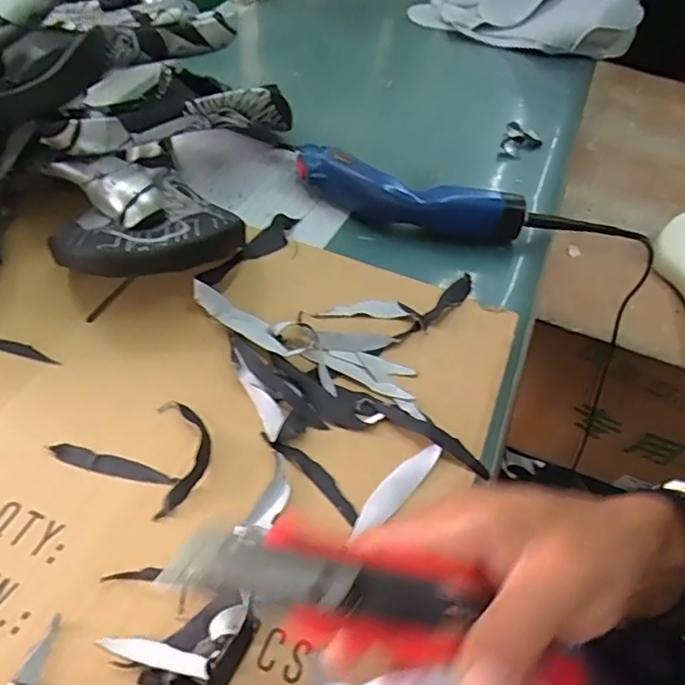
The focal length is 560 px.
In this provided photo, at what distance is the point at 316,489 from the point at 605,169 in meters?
0.885

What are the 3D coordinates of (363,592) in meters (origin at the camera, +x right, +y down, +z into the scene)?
(0.006, 0.076, 0.170)

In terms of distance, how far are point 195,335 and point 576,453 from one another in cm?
87.9

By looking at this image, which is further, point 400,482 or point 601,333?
point 601,333

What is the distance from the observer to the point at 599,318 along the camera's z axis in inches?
28.84

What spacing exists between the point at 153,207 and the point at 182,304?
0.241ft

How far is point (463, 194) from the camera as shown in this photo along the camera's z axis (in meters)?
0.500

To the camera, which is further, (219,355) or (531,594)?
(219,355)

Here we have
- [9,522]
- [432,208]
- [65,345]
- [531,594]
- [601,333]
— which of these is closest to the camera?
[531,594]

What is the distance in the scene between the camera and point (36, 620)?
279 millimetres

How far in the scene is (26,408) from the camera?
0.356m

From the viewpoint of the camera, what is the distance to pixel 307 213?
535mm

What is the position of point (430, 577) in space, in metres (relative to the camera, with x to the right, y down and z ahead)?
(0.030, 0.081, 0.192)

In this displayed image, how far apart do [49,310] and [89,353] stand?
54mm

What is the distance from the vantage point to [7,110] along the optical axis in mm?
406

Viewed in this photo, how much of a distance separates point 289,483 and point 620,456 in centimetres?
88.6

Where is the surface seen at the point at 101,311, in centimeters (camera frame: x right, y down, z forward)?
(-18.0, -2.3, 41.5)

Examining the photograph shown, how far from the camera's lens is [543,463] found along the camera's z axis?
1193mm

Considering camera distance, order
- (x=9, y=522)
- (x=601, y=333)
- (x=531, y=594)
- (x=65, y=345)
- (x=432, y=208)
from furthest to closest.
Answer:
(x=601, y=333)
(x=432, y=208)
(x=65, y=345)
(x=9, y=522)
(x=531, y=594)

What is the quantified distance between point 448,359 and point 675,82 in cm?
118.7

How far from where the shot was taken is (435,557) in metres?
0.194

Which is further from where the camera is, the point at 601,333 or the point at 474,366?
the point at 601,333

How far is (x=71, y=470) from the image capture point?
33.2 centimetres
